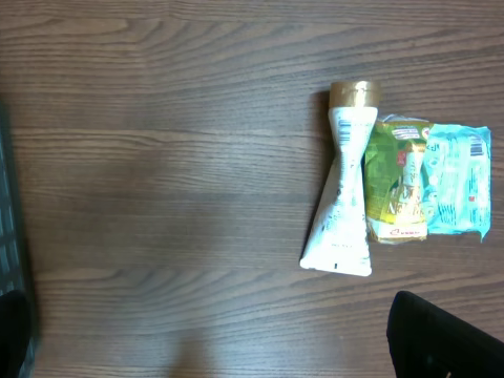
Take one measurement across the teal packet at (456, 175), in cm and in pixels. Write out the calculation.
Real span ≈ 12.0 cm
Edges: (456, 125), (456, 233)
Apparent span = 233 − 125 = 108 px
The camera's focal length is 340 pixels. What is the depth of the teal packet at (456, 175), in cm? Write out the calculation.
Distance = focal length × real span ÷ apparent span = 340 × 12.0 ÷ 108 = 37.8 cm
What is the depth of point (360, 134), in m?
0.338
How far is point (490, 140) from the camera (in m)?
0.396
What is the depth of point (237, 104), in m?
0.391
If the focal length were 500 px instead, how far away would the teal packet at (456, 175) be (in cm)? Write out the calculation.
Distance = focal length × real span ÷ apparent span = 500 × 12.0 ÷ 108 = 55.6 cm
